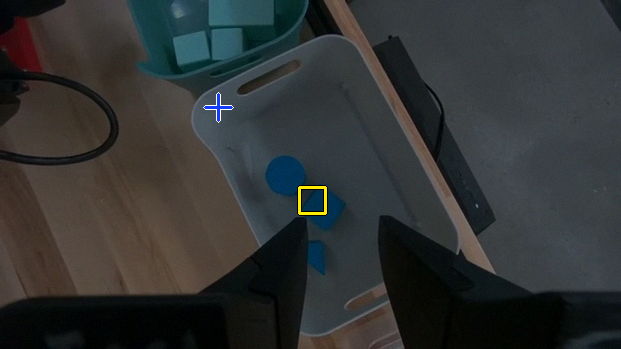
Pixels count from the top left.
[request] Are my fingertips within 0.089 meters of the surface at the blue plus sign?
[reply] no
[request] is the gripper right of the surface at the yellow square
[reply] yes
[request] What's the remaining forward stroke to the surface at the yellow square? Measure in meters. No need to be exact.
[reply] 0.16 meters
